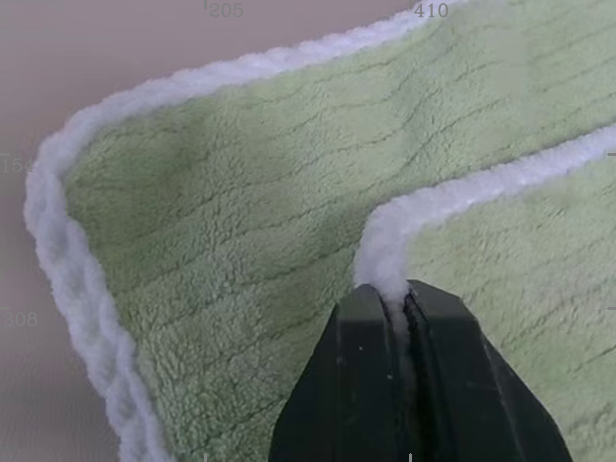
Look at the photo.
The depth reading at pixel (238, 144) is 0.12 m.
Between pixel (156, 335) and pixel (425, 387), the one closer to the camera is pixel (425, 387).
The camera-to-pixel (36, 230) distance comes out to 0.11 m.
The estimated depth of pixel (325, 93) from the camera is 0.13 m.
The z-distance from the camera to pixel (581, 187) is 0.12 m.
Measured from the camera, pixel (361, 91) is 0.13 m away.
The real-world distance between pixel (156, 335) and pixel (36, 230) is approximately 0.03 m.
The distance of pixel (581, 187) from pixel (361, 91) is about 0.05 m.
